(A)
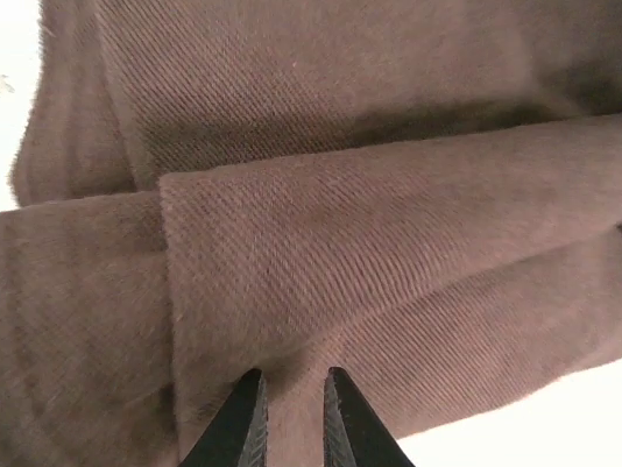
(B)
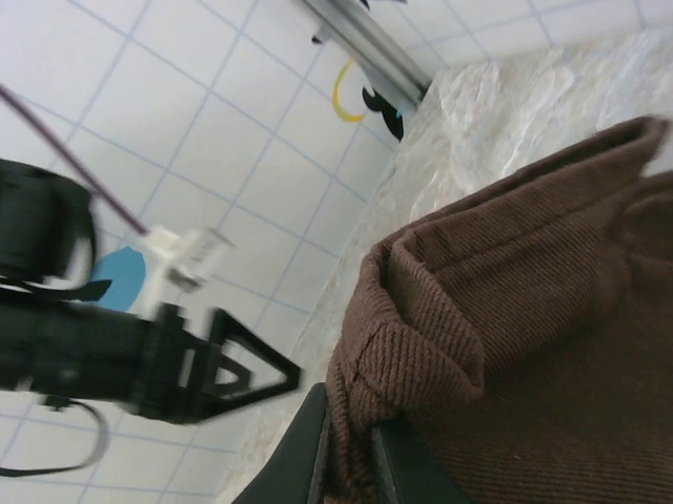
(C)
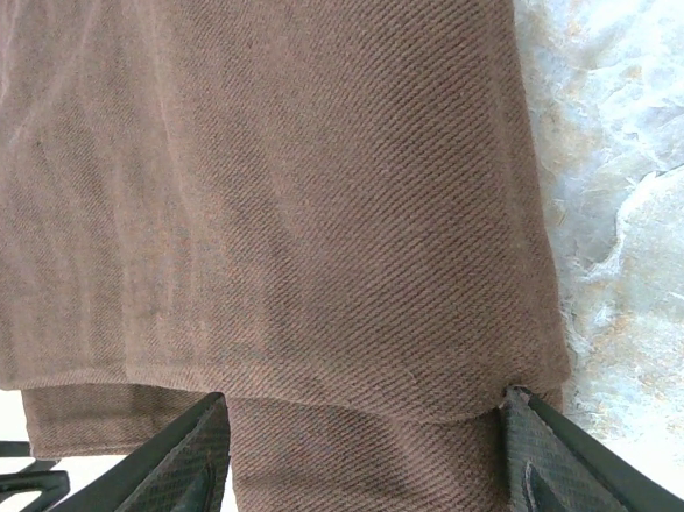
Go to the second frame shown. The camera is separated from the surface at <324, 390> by 8.6 centimeters.
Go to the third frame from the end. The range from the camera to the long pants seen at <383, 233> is 10.3 centimeters.
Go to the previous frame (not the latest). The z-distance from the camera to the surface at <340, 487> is 7.6 centimeters.
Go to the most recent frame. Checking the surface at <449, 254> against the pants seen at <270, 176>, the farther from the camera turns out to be the pants seen at <270, 176>.
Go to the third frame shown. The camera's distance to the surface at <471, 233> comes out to 9.6 centimeters.
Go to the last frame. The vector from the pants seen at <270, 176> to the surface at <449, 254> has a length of 5.2 centimeters.
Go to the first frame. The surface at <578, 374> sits 20.1 centimeters from the camera.
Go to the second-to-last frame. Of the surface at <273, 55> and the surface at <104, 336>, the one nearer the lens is the surface at <104, 336>.
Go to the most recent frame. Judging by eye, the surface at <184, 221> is 15.6 centimeters from the camera.
